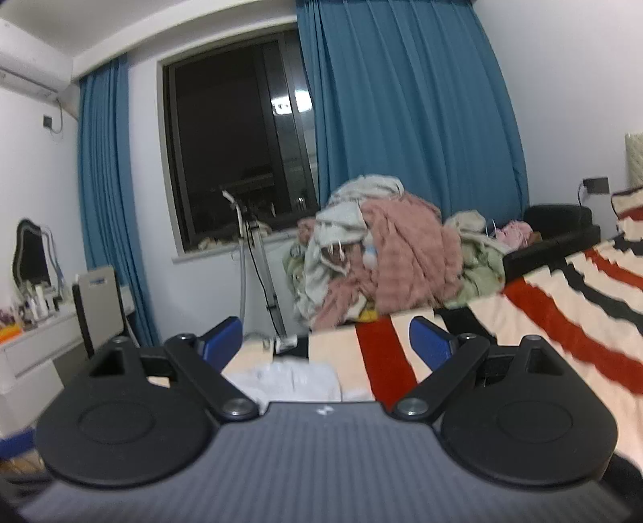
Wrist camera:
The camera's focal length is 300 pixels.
Q: closest to cam between pixel (384, 219) and pixel (512, 64)?
A: It's pixel (384, 219).
Q: depth of pixel (280, 297)
Roughly is fine.
A: About 1.7 m from the camera.
Q: What's the z-distance of pixel (501, 211) from the camera? Roughly is fine.
A: 1.8 m or so.
Q: What's the spatial distance between pixel (228, 294) and pixel (160, 289)? Roughly is fine.
A: Looks like 0.5 m.
Q: Depth reading at pixel (160, 289)? Roughly is fine.
A: About 1.9 m.
